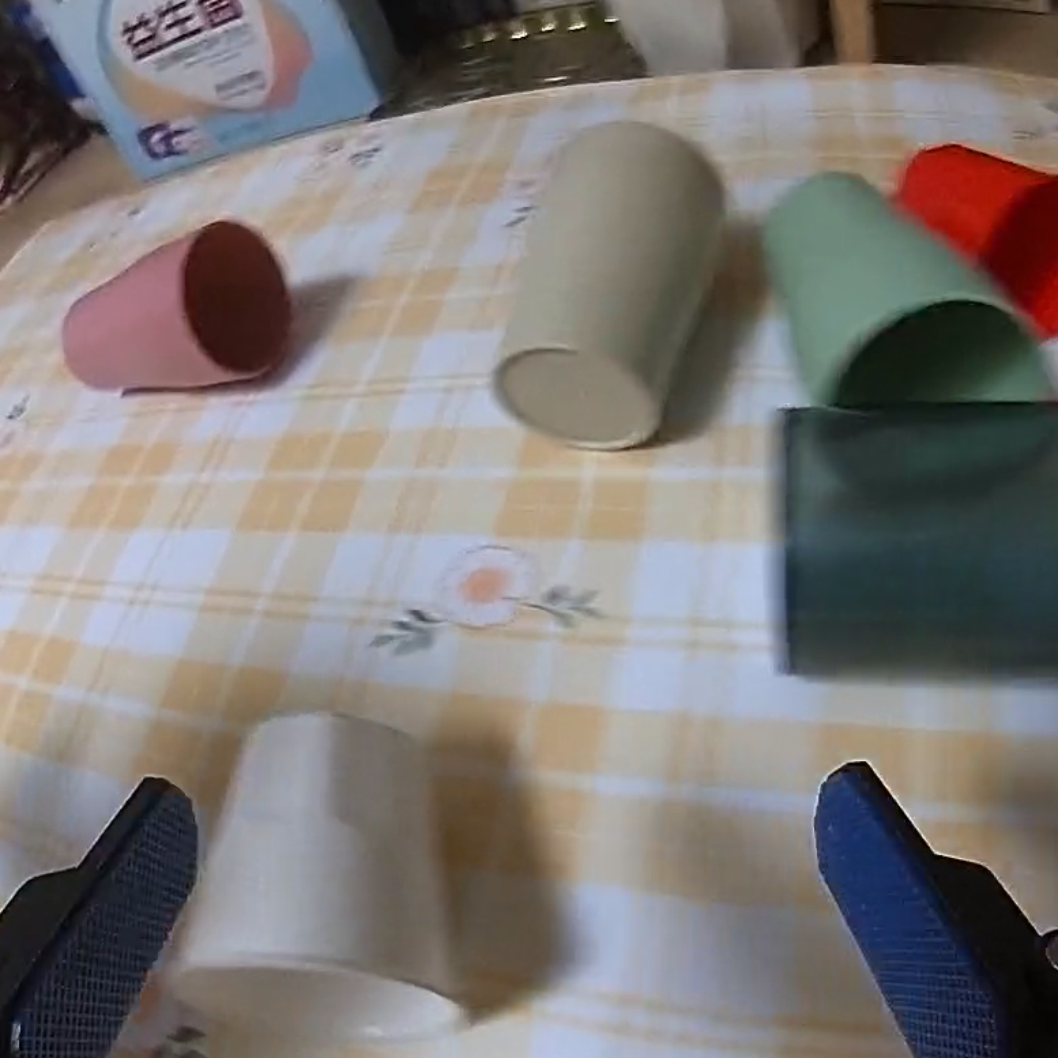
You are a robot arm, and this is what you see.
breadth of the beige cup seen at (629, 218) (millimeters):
59
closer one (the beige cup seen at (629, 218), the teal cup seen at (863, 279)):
teal cup
